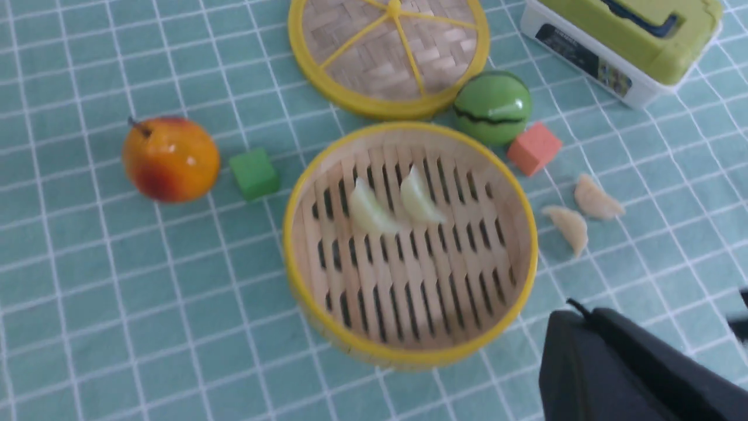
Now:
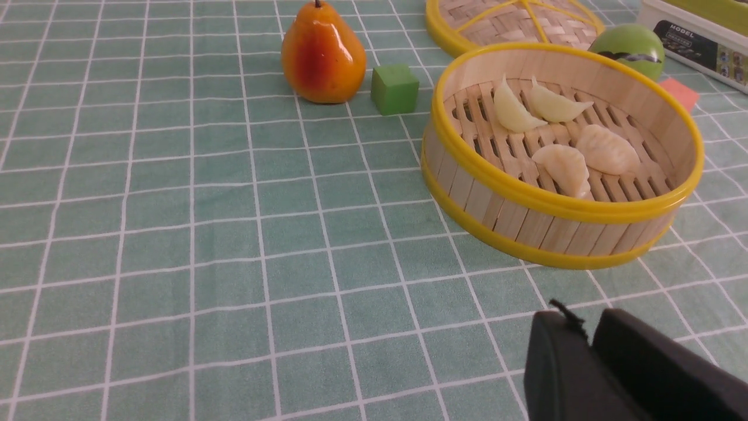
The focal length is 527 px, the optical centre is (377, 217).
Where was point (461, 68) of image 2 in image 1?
[316, 164]
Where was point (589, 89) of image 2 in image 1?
[451, 154]
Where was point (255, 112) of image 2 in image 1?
[112, 221]
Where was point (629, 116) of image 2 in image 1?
[487, 184]
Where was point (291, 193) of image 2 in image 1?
[162, 326]
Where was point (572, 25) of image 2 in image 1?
[450, 38]
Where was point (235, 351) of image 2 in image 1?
out of view
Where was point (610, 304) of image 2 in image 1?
[448, 404]
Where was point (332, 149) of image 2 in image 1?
[198, 259]
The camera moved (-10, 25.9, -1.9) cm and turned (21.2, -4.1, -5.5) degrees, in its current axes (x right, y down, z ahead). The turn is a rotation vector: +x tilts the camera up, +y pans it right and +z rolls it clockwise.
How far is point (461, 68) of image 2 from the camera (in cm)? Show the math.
Same point in image 1: (316, 164)
Lens distortion: small
With the camera's turn undone = (316, 164) rotated by (-21.2, 4.1, 5.5) degrees = (349, 358)
Parallax in y = 358 - 68 = 290 px
Pixels from centre = 358 - 217 = 141 px
Depth = (focal length × move down - pixels from centre × move ahead) / parallax = (527 × 25.9 - 141 × (-1.9)) / 290 = (13649.3 - (-267.9)) / 290 = 13917.2 / 290 = 48.0 cm
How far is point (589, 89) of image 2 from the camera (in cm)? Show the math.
Same point in image 1: (451, 154)
Lens distortion: small
With the camera's turn undone = (451, 154) rotated by (-21.2, 4.1, 5.5) degrees = (489, 362)
Parallax in y = 362 - 89 = 273 px
Pixels from centre = 362 - 217 = 145 px
Depth = (focal length × move down - pixels from centre × move ahead) / parallax = (527 × 25.9 - 145 × (-1.9)) / 273 = (13649.3 - (-275.5)) / 273 = 13924.8 / 273 = 51.0 cm
